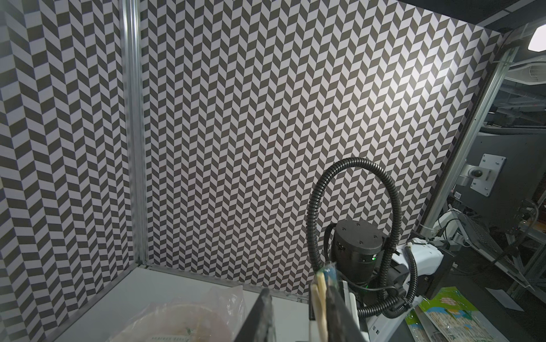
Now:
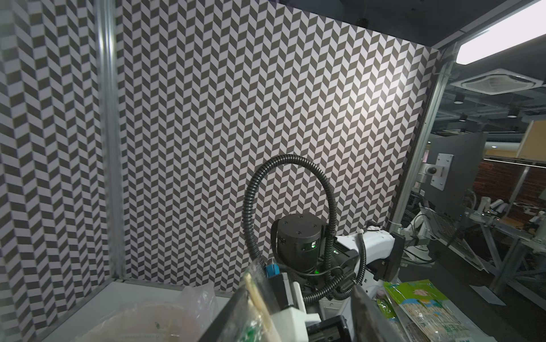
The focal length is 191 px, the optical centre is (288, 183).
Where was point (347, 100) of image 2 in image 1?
[386, 90]
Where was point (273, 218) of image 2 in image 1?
[296, 214]
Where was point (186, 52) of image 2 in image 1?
[212, 33]
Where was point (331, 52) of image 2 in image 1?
[374, 34]
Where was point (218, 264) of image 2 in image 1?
[238, 257]
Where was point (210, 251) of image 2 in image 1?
[231, 243]
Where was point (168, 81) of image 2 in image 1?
[192, 66]
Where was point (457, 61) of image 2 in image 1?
[530, 47]
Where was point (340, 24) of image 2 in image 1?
[387, 1]
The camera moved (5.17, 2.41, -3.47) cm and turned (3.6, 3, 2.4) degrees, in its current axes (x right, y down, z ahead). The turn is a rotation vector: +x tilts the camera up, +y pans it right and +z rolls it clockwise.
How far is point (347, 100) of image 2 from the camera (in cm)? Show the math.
Same point in image 1: (386, 90)
Lens distortion: small, but non-square pixels can throw off triangulation
Estimated depth ≈ 59.8 cm
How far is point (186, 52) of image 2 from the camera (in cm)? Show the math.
Same point in image 1: (212, 33)
Lens distortion: small, but non-square pixels can throw off triangulation
Estimated depth ≈ 54.5 cm
